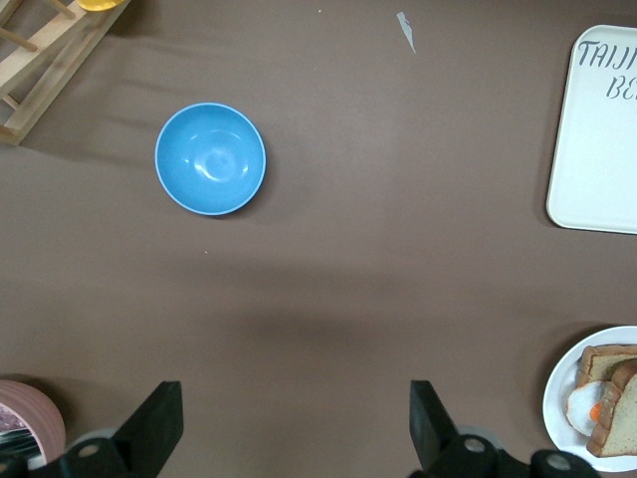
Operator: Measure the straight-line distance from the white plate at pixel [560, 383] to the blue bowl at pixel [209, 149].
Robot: About 592 mm.
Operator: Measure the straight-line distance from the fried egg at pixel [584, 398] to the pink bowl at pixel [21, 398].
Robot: About 762 mm.
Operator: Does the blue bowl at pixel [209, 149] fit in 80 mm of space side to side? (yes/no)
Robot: No.
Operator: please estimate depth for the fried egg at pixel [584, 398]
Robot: About 542 mm.
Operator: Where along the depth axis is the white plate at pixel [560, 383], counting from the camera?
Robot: About 553 mm.
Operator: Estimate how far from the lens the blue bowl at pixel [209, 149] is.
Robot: About 501 mm.
